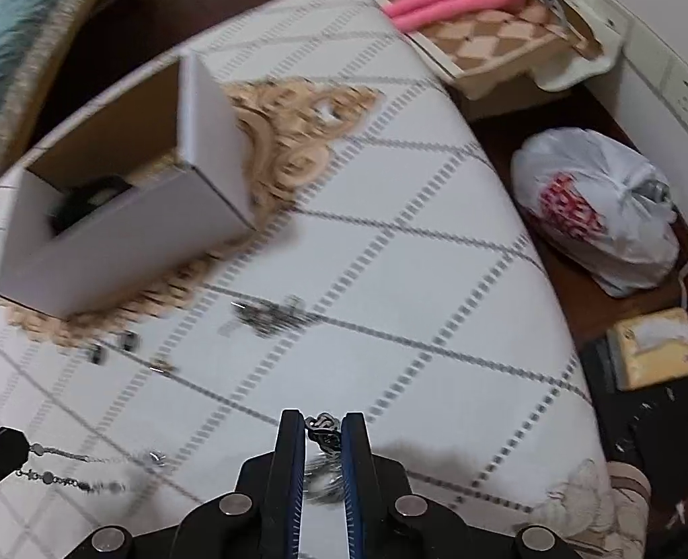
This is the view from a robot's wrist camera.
Estimate the extra distance from the camera to the spot at (x=2, y=165) compared with the spot at (x=190, y=96).
A) 38.1 centimeters
B) 25.9 centimeters
A)
Estimate the extra distance from the camera to the spot at (x=614, y=451) compared with the spot at (x=333, y=398).
A) 50.0 centimeters
B) 27.3 centimeters
B)
Estimate the extra distance from the camera to the spot at (x=606, y=249) compared with the spot at (x=99, y=479).
A) 84.7 centimeters
B) 27.2 centimeters
C) 39.7 centimeters
D) 58.0 centimeters
B)
How much distance separates the camera from the spot at (x=229, y=70)?
A) 59.2 centimeters
B) 32.5 centimeters
B)
how far apart the spot at (x=333, y=398) and the spot at (x=606, y=249)
A) 70.7 centimeters
B) 47.1 centimeters
C) 20.9 centimeters
D) 31.4 centimeters
B)
